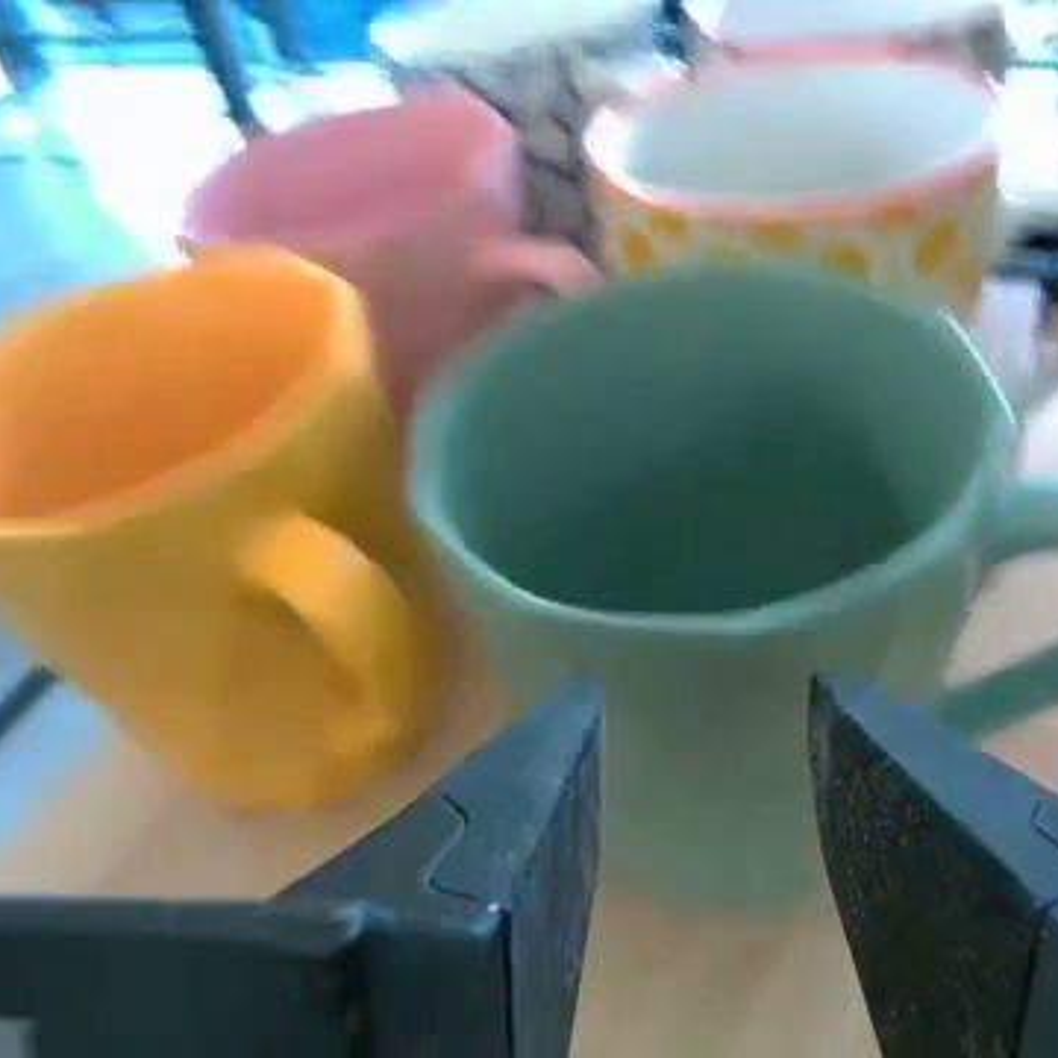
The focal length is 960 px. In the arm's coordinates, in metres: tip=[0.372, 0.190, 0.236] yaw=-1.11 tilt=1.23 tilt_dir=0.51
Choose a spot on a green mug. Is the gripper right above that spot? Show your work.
Green mug: at (695, 501)
Where the gripper would land: below the image
Error right in the image ≈ 0.001 m
Error up in the image ≈ 0.074 m
Image right, in the arm's axes = (cos(yaw), sin(yaw)) = (cos(-1.11), sin(-1.11)) = (0.445, -0.896)
Image up, in the arm's axes = (-sin(yaw), cos(yaw)) = (0.896, 0.445)
Move = error right × image right + error up × image up = 0.001 × (0.445, -0.896) + 0.074 × (0.896, 0.445) = (0.067, 0.032) m
New position = tip + move = (0.372, 0.190) + (0.067, 0.032) = (0.439, 0.222) m
Length of the move = √(0.067² + 0.032²) = 0.074 m
Lined up (within 0.02 m)? 0.074 ≥ 0.02, so no
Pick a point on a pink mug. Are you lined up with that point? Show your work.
Pink mug: at (374, 177)
Where the gripper would land: below the image
Error right in the image ≈ -0.074 m
Error up in the image ≈ 0.182 m
Image right, in the arm's axes = (cos(yaw), sin(yaw)) = (cos(-1.11), sin(-1.11)) = (0.445, -0.896)
Image up, in the arm's axes = (-sin(yaw), cos(yaw)) = (0.896, 0.445)
Move = error right × image right + error up × image up = -0.074 × (0.445, -0.896) + 0.182 × (0.896, 0.445) = (0.130, 0.147) m
New position = tip + move = (0.372, 0.190) + (0.130, 0.147) = (0.502, 0.337) m
Length of the move = √(0.130² + 0.147²) = 0.196 m
Lined up (within 0.02 m)? 0.196 ≥ 0.02, so no
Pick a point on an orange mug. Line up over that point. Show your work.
Orange mug: at (139, 501)
Where the gripper would land: below the image
Error right in the image ≈ -0.081 m
Error up in the image ≈ 0.041 m
Image right, in the arm's axes = (cos(yaw), sin(yaw)) = (cos(-1.11), sin(-1.11)) = (0.445, -0.896)
Image up, in the arm's axes = (-sin(yaw), cos(yaw)) = (0.896, 0.445)
Move = error right × image right + error up × image up = -0.081 × (0.445, -0.896) + 0.041 × (0.896, 0.445) = (0.001, 0.091) m
New position = tip + move = (0.372, 0.190) + (0.001, 0.091) = (0.373, 0.281) m
Length of the move = √(0.001² + 0.091²) = 0.091 m
Lined up to begin with (within 0.02 m)? 0.091 ≥ 0.02, so no
